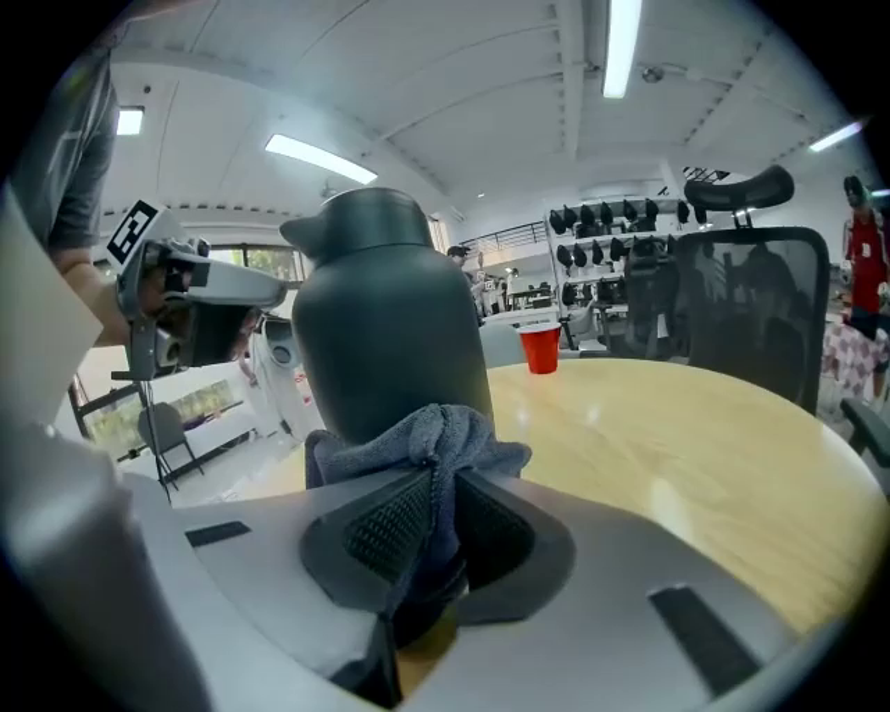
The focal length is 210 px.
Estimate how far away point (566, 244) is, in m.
2.01
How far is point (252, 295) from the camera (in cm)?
12.2
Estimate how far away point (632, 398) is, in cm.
19.7
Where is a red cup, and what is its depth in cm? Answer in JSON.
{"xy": [541, 345], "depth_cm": 31.3}
